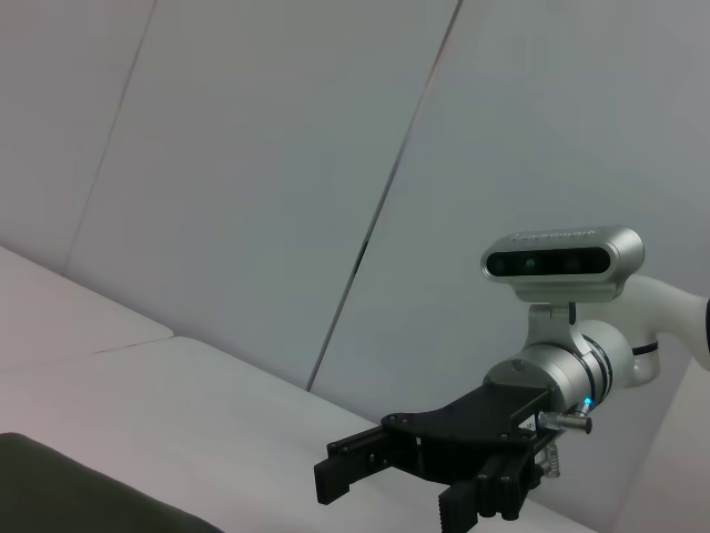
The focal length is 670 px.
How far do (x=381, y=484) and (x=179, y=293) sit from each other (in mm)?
403

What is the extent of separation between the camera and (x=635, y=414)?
2.512ft

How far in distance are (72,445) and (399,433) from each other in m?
0.271

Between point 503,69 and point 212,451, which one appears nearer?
point 212,451

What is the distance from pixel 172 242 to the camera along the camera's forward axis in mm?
908

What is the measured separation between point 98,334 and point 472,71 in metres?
0.530

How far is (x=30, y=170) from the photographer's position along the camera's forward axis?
3.136 feet

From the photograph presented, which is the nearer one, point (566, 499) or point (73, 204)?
point (566, 499)

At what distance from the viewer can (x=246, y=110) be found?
2.886ft

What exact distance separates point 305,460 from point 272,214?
1.137 feet

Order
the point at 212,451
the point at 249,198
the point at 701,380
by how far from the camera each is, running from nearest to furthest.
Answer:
the point at 212,451 → the point at 701,380 → the point at 249,198

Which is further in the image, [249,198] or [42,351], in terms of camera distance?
[249,198]

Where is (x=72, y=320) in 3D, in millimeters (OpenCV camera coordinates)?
(-316, 56, 782)

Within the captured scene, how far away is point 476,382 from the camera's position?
31.81 inches

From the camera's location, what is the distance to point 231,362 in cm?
84.7

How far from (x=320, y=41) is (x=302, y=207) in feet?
0.686

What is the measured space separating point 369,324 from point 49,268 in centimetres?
46.3

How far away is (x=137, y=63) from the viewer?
0.915 meters

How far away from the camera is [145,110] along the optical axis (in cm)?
91.4

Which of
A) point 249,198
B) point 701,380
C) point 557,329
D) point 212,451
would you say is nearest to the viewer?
point 557,329

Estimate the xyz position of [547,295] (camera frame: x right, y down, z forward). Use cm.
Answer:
(12.6, 1.6, 43.0)

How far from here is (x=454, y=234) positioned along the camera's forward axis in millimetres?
813

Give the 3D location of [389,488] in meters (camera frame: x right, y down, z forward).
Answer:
(0.040, 0.209, 0.654)
